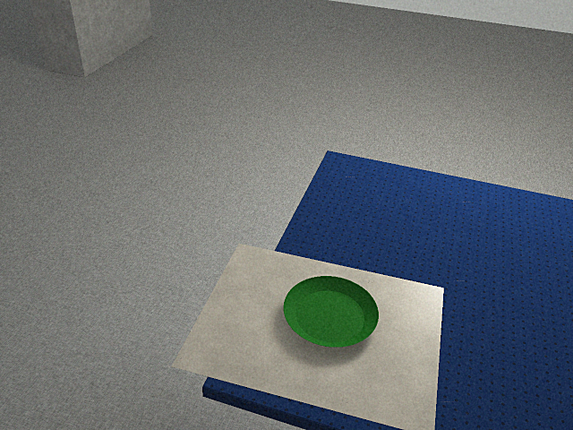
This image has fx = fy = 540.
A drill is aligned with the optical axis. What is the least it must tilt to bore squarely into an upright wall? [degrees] 37 degrees.
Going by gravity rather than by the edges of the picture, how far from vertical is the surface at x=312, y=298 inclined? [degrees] 89 degrees.
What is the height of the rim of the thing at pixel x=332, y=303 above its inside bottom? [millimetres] 17 millimetres.
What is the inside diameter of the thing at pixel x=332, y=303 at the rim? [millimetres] 175 millimetres.
